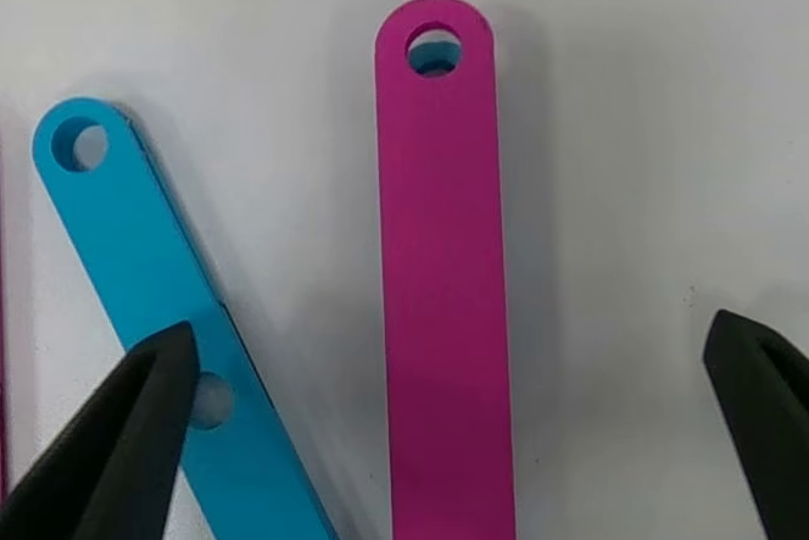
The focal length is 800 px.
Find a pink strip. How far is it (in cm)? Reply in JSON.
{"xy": [441, 233], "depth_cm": 12.7}
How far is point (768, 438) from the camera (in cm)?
10.5
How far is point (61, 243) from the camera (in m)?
0.14
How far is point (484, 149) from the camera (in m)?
0.13
